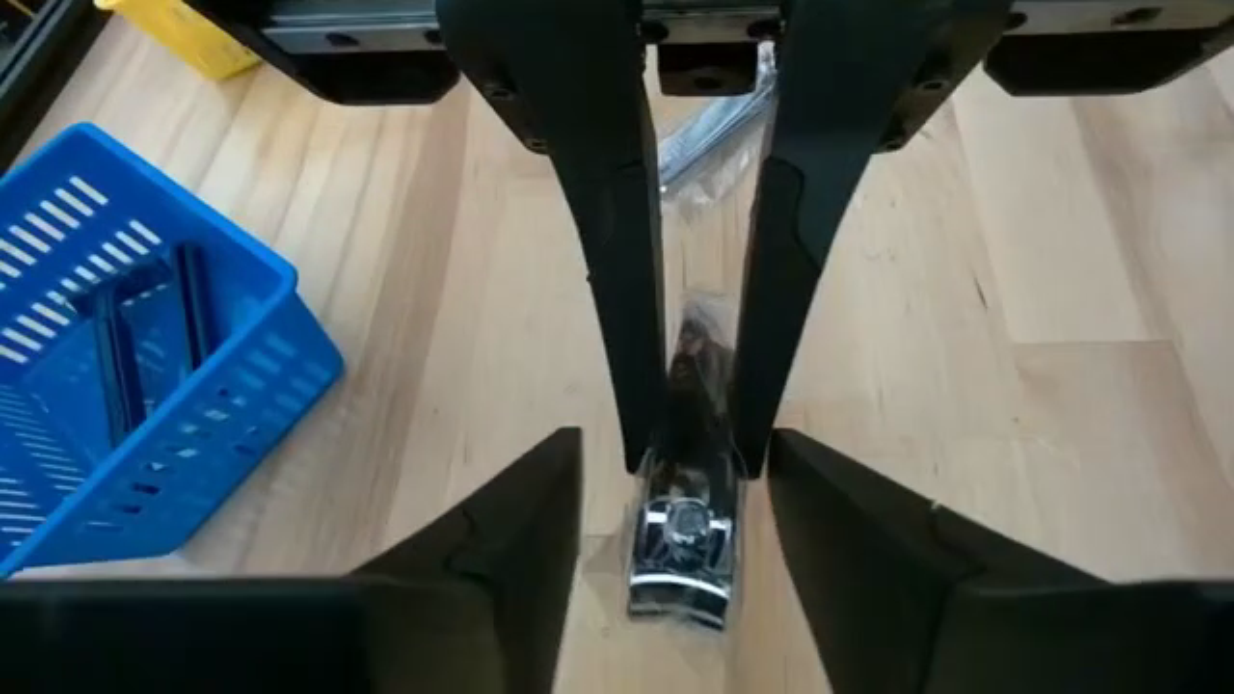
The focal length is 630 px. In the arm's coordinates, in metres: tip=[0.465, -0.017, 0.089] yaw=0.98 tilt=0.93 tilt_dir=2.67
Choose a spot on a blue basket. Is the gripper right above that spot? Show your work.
Blue basket: at (105, 502)
Going straight down, the gripper lands at: (680, 461)
Error right in the image ~ -0.165 m
Error up in the image ~ 0.016 m (measured parallel to the ground, though from here the point appears below the landing spot)
Image right, in the arm's axes = (cos(yaw), sin(yaw)) = (cos(0.98), sin(0.98)) = (0.557, 0.830)
Image up, in the arm's axes = (-sin(yaw), cos(yaw)) = (-0.830, 0.557)
Move = error right * image right + error up * image up = -0.165 * (0.557, 0.830) + 0.016 * (-0.830, 0.557) = (-0.105, -0.128) m
New position = tip + move = (0.465, -0.017) + (-0.105, -0.128) = (0.360, -0.145) m
Distance to move = sqrt((-0.105)**2 + (-0.128)**2) = 0.166 m
Lined up (within 0.02 m)? 0.166 >= 0.02, so no
